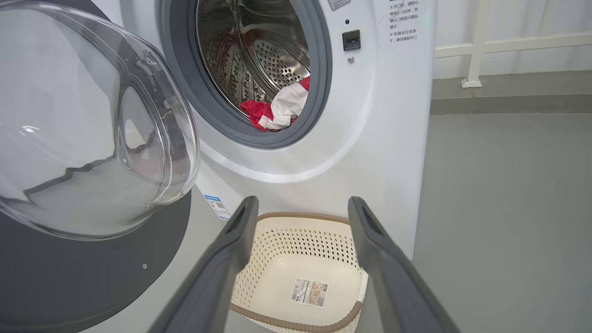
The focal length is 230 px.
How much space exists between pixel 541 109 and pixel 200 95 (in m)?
1.20

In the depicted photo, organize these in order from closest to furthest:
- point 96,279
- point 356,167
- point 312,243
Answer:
point 96,279 → point 356,167 → point 312,243

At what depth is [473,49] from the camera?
891 mm

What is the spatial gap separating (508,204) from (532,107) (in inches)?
23.06

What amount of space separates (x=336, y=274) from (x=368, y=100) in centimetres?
39.1

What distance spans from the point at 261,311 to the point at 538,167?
836 mm

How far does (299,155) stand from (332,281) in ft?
0.98

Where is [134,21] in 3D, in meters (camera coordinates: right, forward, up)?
(-0.294, 0.401, 0.296)

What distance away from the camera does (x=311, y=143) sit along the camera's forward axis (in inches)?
16.53

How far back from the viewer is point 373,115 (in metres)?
0.32

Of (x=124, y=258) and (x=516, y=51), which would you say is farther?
(x=516, y=51)

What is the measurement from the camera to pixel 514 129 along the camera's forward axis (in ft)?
2.54

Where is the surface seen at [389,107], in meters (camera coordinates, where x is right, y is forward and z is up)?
(0.127, 0.303, 0.102)

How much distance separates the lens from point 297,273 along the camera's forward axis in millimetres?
555

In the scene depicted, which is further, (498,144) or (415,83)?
(498,144)

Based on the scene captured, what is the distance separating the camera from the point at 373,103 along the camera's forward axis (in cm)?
31.1

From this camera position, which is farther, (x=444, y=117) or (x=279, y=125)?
(x=444, y=117)

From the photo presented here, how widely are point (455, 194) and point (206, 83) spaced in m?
0.70

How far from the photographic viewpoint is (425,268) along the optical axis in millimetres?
477

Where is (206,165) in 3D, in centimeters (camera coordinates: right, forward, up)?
(-22.6, 57.7, 4.4)

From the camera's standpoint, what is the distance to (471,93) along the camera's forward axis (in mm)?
909

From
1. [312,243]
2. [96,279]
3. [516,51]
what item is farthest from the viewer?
[516,51]

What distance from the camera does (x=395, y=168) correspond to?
35.7 cm
